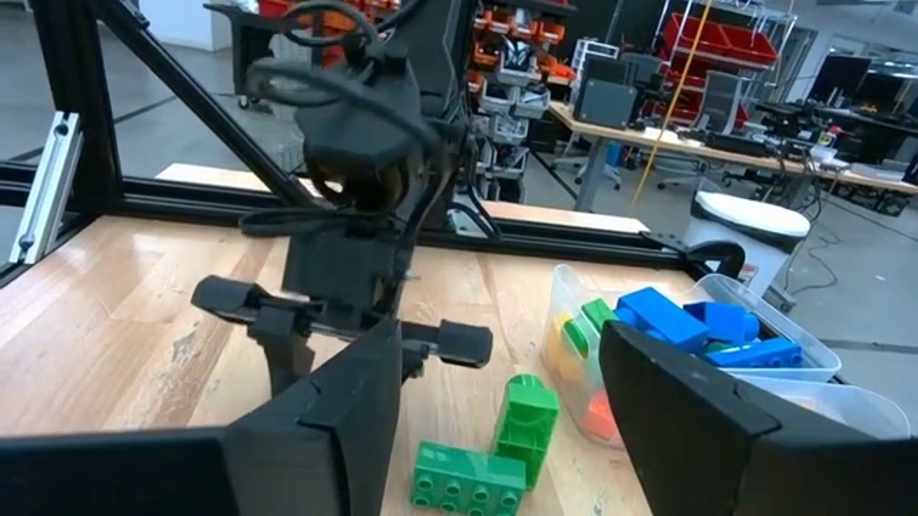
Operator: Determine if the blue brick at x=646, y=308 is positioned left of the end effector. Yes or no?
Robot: no
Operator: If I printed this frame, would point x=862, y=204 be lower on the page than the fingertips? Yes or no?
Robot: No.
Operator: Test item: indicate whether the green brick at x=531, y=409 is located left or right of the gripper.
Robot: From what I can see, right.
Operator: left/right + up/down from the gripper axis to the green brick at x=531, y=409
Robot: Move 3.0 cm to the right and 12.2 cm down.
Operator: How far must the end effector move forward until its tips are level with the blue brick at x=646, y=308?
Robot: Approx. 21.4 cm.
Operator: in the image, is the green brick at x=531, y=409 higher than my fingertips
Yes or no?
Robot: No.
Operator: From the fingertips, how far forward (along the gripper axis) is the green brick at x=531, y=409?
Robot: That'd be 12.9 cm.
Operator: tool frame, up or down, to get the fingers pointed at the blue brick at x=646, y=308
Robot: To aim directly at the blue brick at x=646, y=308, the end effector must shift, in its own frame, down.
